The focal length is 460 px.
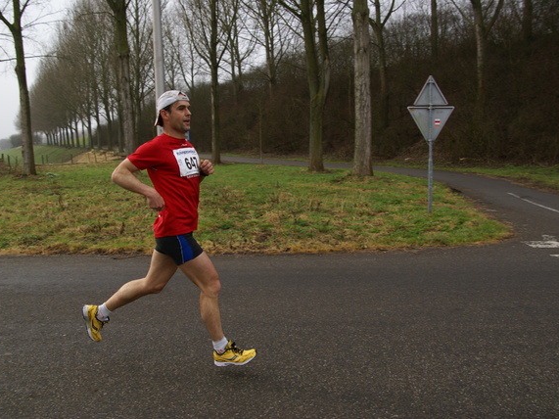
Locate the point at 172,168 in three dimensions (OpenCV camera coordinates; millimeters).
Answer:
(-766, -291, 3274)

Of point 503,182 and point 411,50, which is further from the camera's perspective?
point 411,50

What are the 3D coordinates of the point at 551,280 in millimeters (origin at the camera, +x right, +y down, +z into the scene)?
(3187, 832, 5453)

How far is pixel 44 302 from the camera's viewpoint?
4858 millimetres

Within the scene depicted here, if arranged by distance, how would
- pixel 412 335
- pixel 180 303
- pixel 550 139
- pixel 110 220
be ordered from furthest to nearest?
pixel 550 139 > pixel 110 220 > pixel 180 303 > pixel 412 335

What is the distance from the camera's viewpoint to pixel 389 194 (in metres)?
13.5

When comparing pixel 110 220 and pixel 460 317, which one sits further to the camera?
pixel 110 220

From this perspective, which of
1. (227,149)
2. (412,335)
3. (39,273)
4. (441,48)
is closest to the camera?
(412,335)

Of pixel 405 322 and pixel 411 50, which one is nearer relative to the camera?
pixel 405 322

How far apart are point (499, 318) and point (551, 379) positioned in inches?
46.7

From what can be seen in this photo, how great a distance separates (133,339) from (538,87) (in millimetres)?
27061

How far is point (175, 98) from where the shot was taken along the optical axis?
10.9 ft

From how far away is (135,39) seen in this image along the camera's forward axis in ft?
121

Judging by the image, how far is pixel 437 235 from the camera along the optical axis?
8.12 m

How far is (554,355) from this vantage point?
3.47 m

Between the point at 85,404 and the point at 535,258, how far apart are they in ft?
20.0

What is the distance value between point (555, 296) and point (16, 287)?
609 cm

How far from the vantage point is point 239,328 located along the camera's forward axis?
13.4 feet

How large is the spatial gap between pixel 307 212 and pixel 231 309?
20.1 ft

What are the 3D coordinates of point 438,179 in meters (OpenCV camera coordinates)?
(6.46, -1.22, 18.85)

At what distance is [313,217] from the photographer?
388 inches

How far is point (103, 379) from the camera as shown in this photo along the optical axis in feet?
10.4

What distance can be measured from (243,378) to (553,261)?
5.10 m
